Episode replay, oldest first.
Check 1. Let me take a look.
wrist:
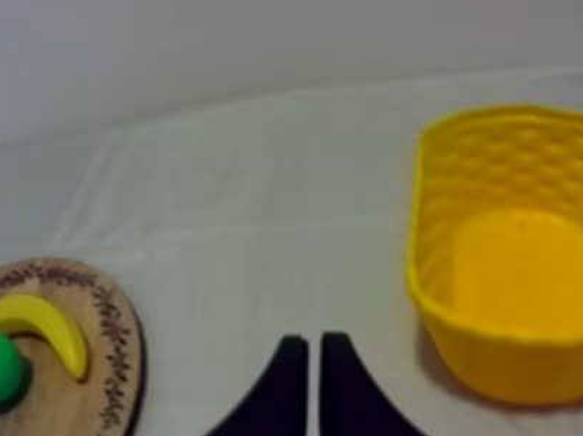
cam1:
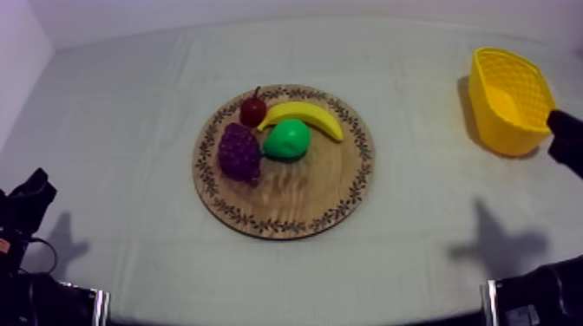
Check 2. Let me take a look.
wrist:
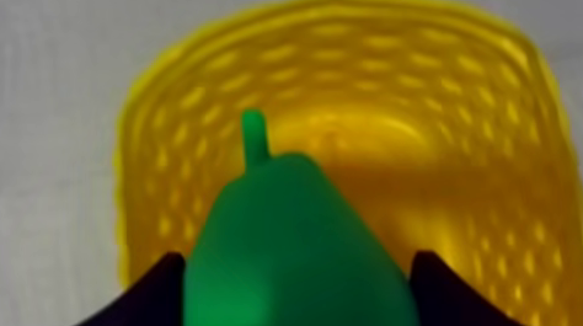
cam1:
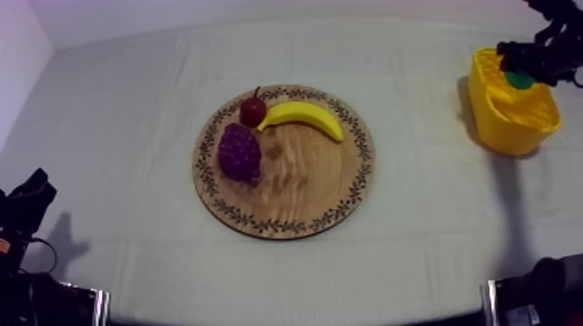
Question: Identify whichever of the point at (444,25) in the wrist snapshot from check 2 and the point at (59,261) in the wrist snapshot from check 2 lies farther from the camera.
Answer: The point at (59,261) in the wrist snapshot from check 2

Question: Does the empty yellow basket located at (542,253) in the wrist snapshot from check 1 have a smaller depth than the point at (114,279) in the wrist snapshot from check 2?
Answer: No

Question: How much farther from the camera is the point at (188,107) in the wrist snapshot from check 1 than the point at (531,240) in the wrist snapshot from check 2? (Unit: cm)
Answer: 49.6 centimetres

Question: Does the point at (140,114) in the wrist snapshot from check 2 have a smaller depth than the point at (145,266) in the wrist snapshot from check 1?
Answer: Yes

